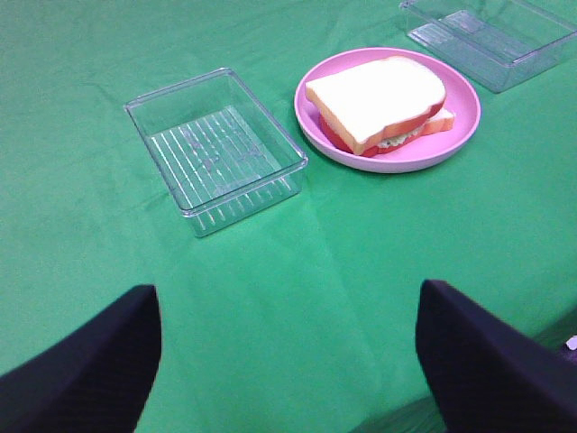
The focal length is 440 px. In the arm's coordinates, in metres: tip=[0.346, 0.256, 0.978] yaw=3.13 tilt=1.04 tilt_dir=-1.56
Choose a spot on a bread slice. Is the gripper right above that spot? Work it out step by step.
Bread slice: at (375, 101)
Where the gripper would land: below the image
Gap right in the image ≈ 0.095 m
Gap up in the image ≈ 0.333 m
Image right, in the arm's axes = (cos(yaw), sin(yaw)) = (cos(3.13), sin(3.13)) = (-1.000, 0.012)
Image up, in the arm's axes = (-sin(yaw), cos(yaw)) = (-0.012, -1.000)
Move = gap right × image right + gap up × image up = 0.095 × (-1.000, 0.012) + 0.333 × (-0.012, -1.000) = (-0.099, -0.332) m
New position = tip + move = (0.346, 0.256) + (-0.099, -0.332) = (0.247, -0.076) m
Length of the move = √((-0.099)² + (-0.332)²) = 0.346 m
Lined up (within 0.02 m)? 0.346 ≥ 0.02, so no
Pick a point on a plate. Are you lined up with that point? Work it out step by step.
Plate: at (427, 151)
Where the gripper would land: below the image
Gap right in the image ≈ 0.154 m
Gap up in the image ≈ 0.298 m
Image right, in the arm's axes = (cos(yaw), sin(yaw)) = (cos(3.13), sin(3.13)) = (-1.000, 0.012)
Image up, in the arm's axes = (-sin(yaw), cos(yaw)) = (-0.012, -1.000)
Move = gap right × image right + gap up × image up = 0.154 × (-1.000, 0.012) + 0.298 × (-0.012, -1.000) = (-0.158, -0.296) m
New position = tip + move = (0.346, 0.256) + (-0.158, -0.296) = (0.188, -0.040) m
Length of the move = √((-0.158)² + (-0.296)²) = 0.336 m
Lined up (within 0.02 m)? 0.336 ≥ 0.02, so no
